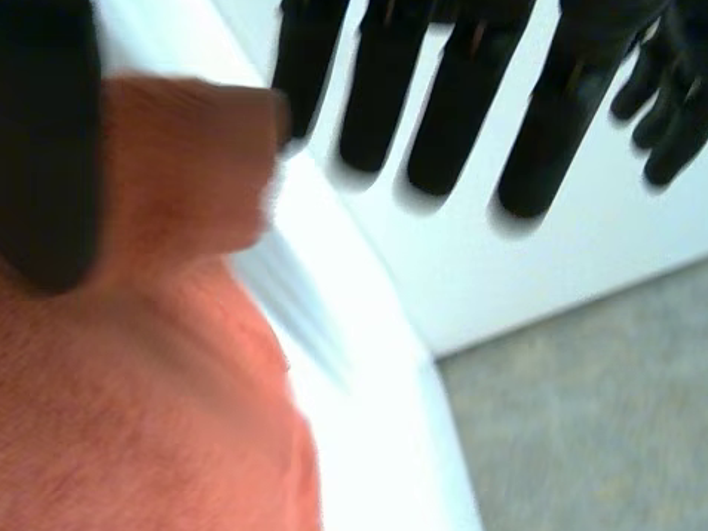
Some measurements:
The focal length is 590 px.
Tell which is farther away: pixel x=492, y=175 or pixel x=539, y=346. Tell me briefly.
Pixel x=539, y=346 is farther.
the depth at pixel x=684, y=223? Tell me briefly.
Roughly 762 mm from the viewpoint.
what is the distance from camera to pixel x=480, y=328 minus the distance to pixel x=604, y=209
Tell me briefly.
Pixel x=480, y=328 is farther by 112 mm.
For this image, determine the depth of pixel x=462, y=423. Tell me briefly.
I'd estimate 799 mm.
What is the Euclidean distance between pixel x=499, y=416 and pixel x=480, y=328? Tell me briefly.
Just about 124 mm.
